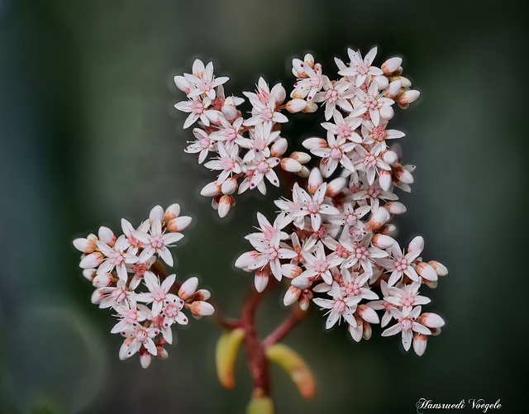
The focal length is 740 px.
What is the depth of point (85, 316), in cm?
12.5
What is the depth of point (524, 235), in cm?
11.5
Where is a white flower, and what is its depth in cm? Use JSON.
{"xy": [266, 254], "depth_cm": 10.5}
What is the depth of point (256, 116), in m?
0.106
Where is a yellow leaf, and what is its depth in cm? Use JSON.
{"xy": [227, 355], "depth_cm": 12.0}
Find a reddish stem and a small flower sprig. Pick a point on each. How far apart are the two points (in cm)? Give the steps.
Reddish stem: at (254, 345), depth: about 12.0 cm
Small flower sprig: at (350, 209), depth: about 10.6 cm
Offset in the image plane: about 2.6 cm
Depth offset = 12.0 - 10.6 = 1.4 cm
Straight-line distance = sqrt(offset in the image plane^2 + depth offset^2) = sqrt(2.6^2 + 1.4^2) = 3.0 cm
